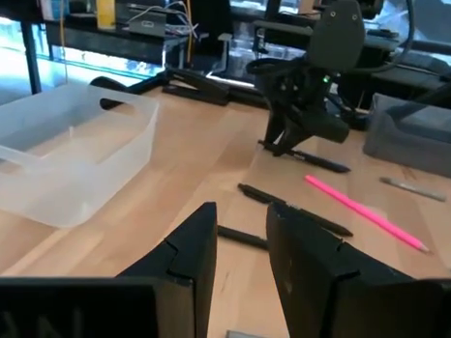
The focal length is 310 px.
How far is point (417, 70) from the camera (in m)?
1.006
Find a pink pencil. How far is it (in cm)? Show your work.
Position in the image: (351, 204)
Opposite edges: (307, 176), (428, 251)
Span in pixels = √((428 - 307)² + (251 - 176)²) = 142 px
Actual span ≈ 16.9 cm
Distance from the camera = focal length · actual span / span in pixels = 310 · 16.9 / 142 = 36.9 cm
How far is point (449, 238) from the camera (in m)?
0.369
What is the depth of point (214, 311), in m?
0.245
